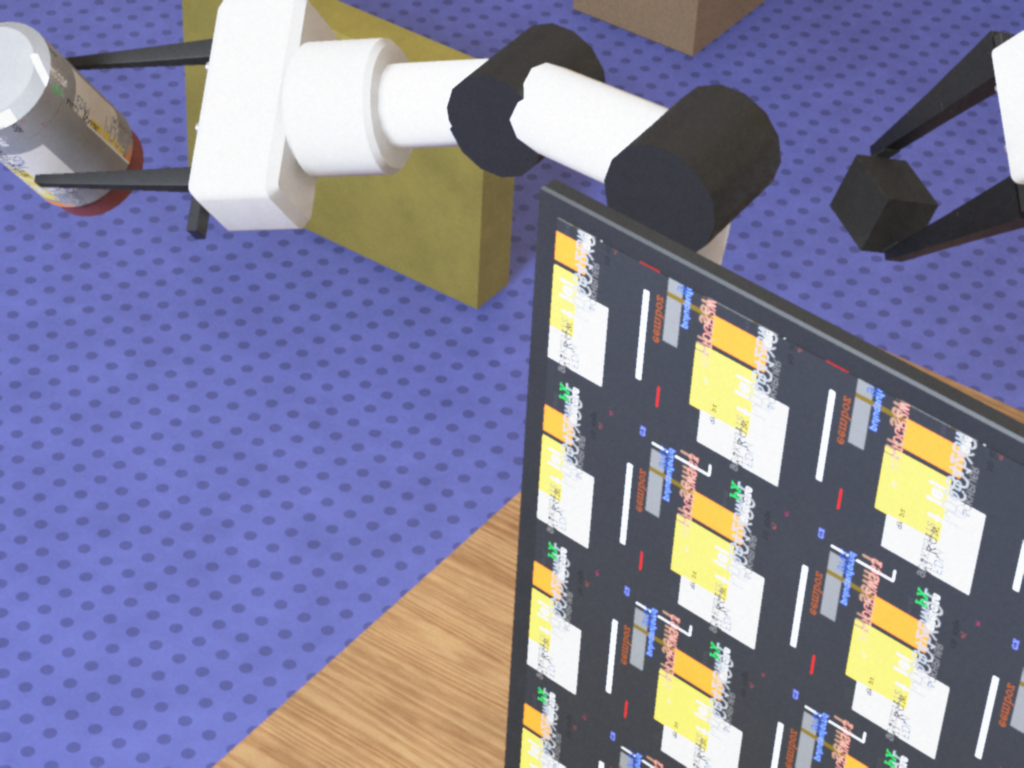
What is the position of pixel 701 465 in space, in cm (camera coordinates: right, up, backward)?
(6.7, -2.9, -92.3)

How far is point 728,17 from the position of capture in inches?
129.45

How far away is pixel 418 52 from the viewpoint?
2720mm

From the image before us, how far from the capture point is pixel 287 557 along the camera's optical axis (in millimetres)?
2514

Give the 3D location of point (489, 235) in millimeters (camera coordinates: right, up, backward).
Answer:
(-24, 157, -2782)

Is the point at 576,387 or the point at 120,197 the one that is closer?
the point at 576,387

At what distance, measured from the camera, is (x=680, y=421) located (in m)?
0.920

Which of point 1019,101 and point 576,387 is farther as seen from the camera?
point 1019,101

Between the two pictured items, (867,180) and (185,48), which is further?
(867,180)

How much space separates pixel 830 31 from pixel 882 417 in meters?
2.520

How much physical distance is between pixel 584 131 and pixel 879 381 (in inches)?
14.57

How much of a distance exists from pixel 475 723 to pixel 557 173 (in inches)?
66.46

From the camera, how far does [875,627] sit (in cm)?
90.1

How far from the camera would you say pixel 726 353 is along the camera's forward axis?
0.888 meters

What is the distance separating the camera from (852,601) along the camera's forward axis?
90.3cm

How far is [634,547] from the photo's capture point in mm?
970

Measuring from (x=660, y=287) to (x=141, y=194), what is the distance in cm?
213.7
